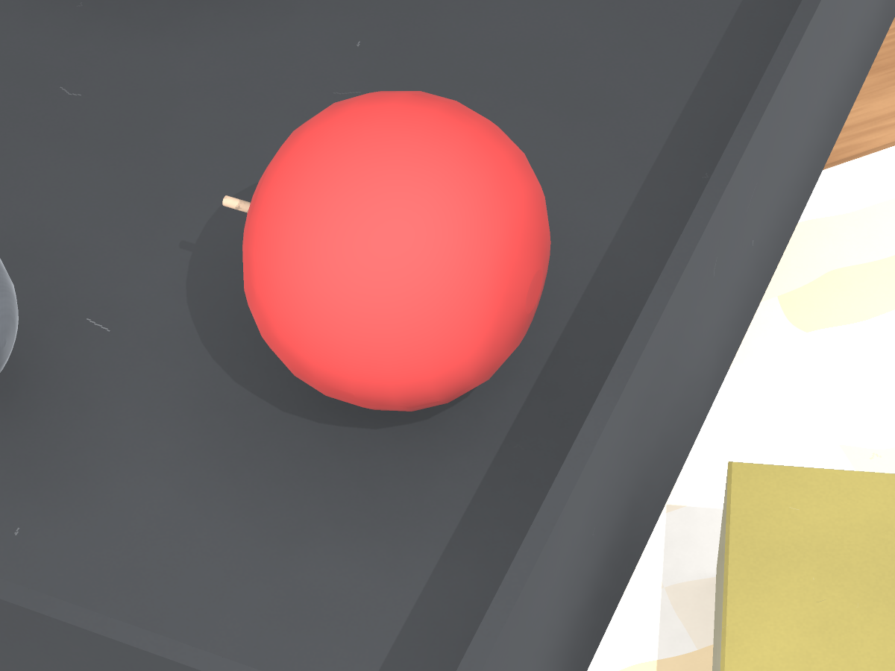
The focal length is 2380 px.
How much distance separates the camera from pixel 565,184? 604 mm
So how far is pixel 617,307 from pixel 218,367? 97 mm
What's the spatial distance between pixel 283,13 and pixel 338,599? 201 mm
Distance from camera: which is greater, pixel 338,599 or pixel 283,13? Pixel 283,13
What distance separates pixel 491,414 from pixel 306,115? 115 mm
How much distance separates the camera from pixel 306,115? 624 mm
